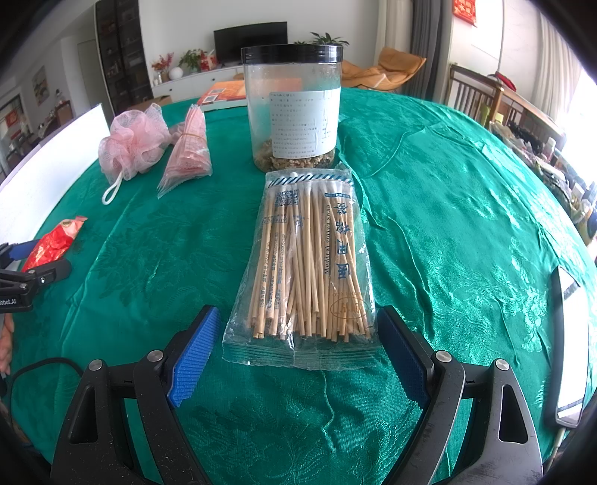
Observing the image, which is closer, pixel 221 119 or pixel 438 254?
pixel 438 254

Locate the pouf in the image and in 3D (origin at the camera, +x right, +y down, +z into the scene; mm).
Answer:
[131, 149], at (-183, -109, 192)

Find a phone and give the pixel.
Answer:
[570, 343]

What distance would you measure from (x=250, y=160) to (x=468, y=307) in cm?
23.0

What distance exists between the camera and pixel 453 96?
1.47 m

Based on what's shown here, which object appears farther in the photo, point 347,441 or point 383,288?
point 383,288

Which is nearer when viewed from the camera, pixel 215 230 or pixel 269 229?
pixel 269 229

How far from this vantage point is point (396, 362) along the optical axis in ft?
0.27

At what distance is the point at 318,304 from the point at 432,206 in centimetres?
14.4

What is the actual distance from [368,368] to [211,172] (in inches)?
7.82

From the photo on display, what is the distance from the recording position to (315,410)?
0.286 ft

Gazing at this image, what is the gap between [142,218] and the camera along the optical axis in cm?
17.4

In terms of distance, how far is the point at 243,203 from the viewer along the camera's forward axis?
0.18 metres

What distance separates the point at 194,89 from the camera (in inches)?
85.65

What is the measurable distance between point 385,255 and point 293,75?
14.2 centimetres

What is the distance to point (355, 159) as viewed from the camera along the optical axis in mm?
219

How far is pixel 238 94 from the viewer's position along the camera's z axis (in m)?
0.36

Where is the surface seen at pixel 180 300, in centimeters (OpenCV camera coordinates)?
(-7.0, 3.2, 12.5)

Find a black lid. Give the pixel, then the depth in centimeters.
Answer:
(292, 55), 11.9 centimeters

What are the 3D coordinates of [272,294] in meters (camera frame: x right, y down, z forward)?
(-0.011, 0.023, 0.110)
